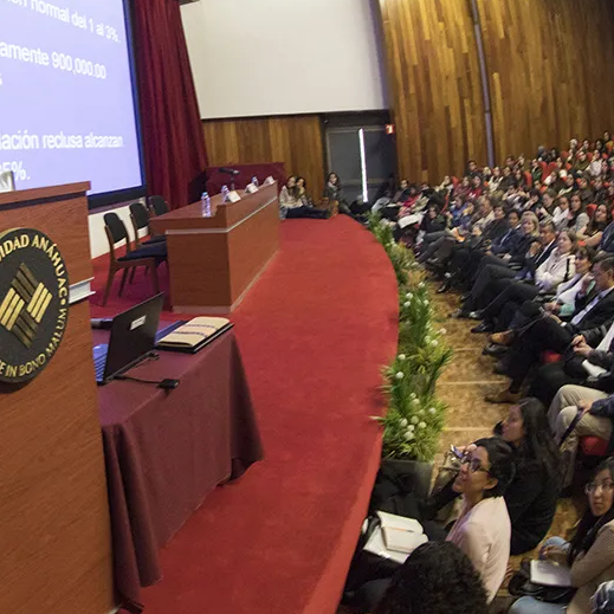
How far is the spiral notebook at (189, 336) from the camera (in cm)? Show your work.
Opposite edges: (156, 347), (232, 323)
Real size ≈ 25.7 cm
Size in the image = √((232 − 156)² + (347 − 323)²) = 80 px
Focal length ≈ 750 px
Depth = focal length × real size / size in the image = 750 × 25.7 / 80 = 240.9 cm
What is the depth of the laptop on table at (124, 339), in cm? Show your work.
Opposite edges: (162, 294), (98, 383)
Real size ≈ 31.7 cm
Size in the image = √((162 − 98)² + (383 − 294)²) = 110 px
Depth = focal length × real size / size in the image = 750 × 31.7 / 110 = 216.1 cm
